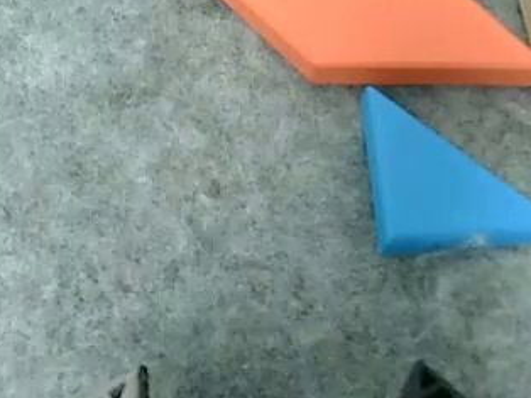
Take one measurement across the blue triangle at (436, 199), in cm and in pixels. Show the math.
Actual size: about 2.4 cm
Endpoints: (397, 255), (467, 156)
Size in the image = sqrt((467 - 397)^2 + (255 - 156)^2) = 121 px
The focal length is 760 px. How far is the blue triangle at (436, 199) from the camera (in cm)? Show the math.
Distance from the camera = focal length * actual size / size in the image = 760 * 2.4 / 121 = 15.1 cm
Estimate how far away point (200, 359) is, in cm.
15.0
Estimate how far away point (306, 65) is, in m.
0.156
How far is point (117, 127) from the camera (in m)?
0.161
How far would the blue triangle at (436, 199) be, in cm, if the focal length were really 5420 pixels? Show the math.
Distance from the camera = focal length * actual size / size in the image = 5420 * 2.4 / 121 = 107.5 cm
